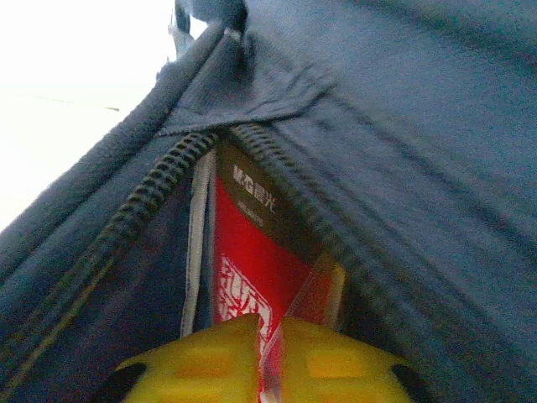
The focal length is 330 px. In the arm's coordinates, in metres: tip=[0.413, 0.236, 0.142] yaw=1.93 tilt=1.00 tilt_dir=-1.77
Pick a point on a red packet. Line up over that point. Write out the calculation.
Red packet: at (252, 269)
Spot straight below the gripper: (270, 331)
Offset right in the image ~ -0.020 m
Offset up in the image ~ 0.015 m
Image right, in the arm's axes = (cos(yaw), sin(yaw)) = (cos(1.93), sin(1.93)) = (-0.352, 0.936)
Image up, in the arm's axes = (-sin(yaw), cos(yaw)) = (-0.936, -0.352)
Move = offset right * image right + offset up * image up = -0.020 * (-0.352, 0.936) + 0.015 * (-0.936, -0.352) = (-0.007, -0.024) m
Goal = tip + move = (0.413, 0.236) + (-0.007, -0.024) = (0.406, 0.212) m
Length of the move = sqrt((-0.007)**2 + (-0.024)**2) = 0.025 m
Already lined up (within 0.02 m)? 0.025 >= 0.02, so no
